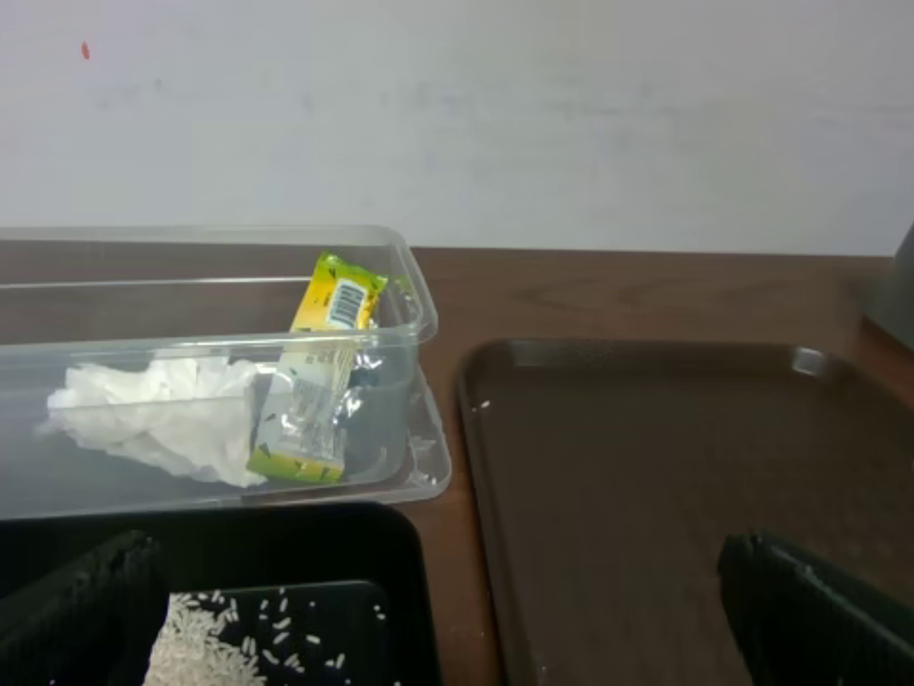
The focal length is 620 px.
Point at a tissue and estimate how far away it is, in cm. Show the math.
Pixel: (162, 416)
Edge pixels: (47, 409), (252, 422)
Apparent size = √((252 - 47)² + (422 - 409)²) = 205 px
Physical size ≈ 10.5 cm
Depth = focal length × physical size / apparent size = 620 × 10.5 / 205 = 31.8 cm
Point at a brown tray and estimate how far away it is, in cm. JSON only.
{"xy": [654, 446], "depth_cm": 37.7}
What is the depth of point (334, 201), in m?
0.578
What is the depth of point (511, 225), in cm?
61.3
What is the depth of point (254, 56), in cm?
50.7
